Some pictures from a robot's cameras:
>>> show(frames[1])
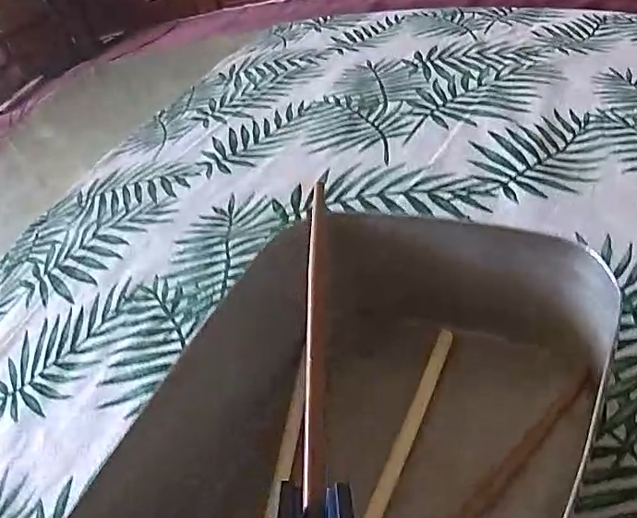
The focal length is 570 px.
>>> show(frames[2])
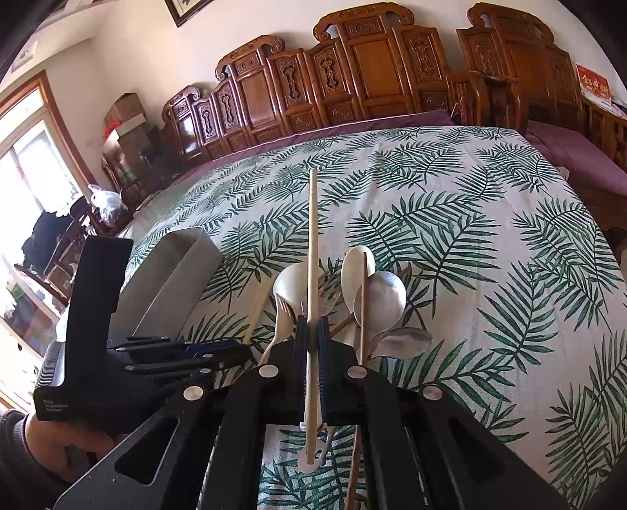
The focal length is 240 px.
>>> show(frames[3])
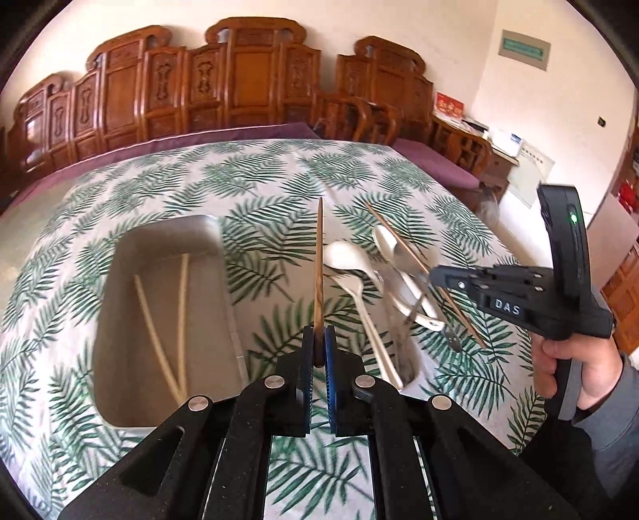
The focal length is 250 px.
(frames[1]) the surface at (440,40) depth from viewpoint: 48 centimeters
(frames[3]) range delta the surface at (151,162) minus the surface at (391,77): -63 centimeters
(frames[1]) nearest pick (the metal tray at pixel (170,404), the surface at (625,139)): the metal tray at pixel (170,404)
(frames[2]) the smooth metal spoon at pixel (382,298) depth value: 18 centimeters
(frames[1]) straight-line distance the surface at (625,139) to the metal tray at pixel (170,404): 28 centimeters
